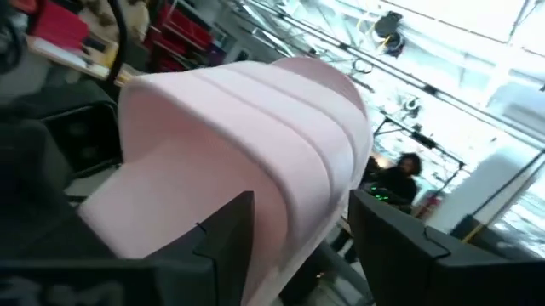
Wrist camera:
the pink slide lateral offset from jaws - 1.1 inches left
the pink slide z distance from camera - 4.0 inches
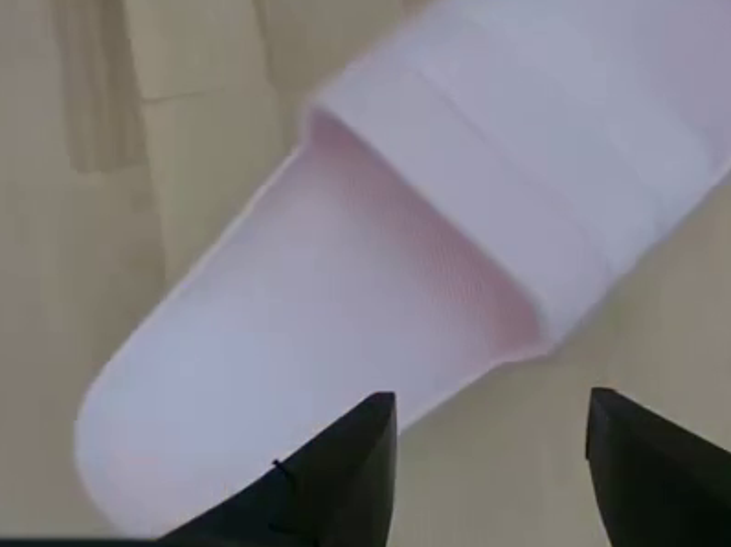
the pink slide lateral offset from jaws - 0.6 inches right
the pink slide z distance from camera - 6.2 inches
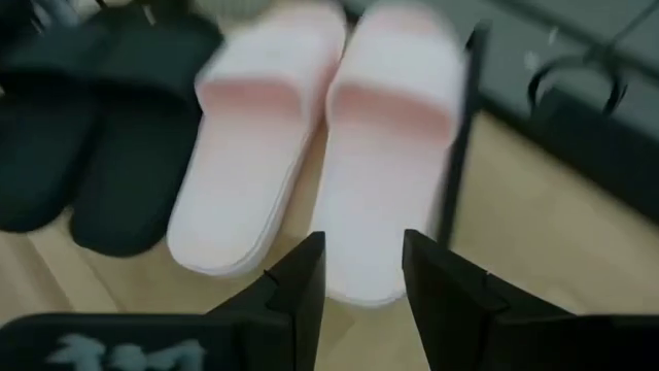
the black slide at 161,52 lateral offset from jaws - 5.7 inches left
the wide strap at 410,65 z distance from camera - 9.2 inches
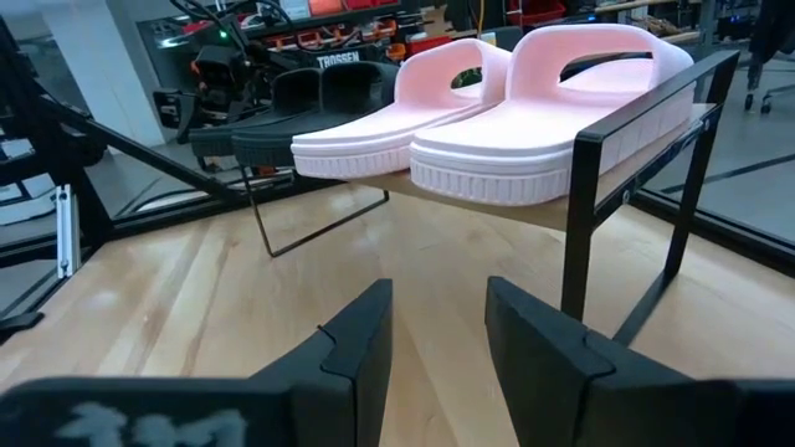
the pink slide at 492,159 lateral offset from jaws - 1.1 inches right
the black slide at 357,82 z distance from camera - 14.5 inches
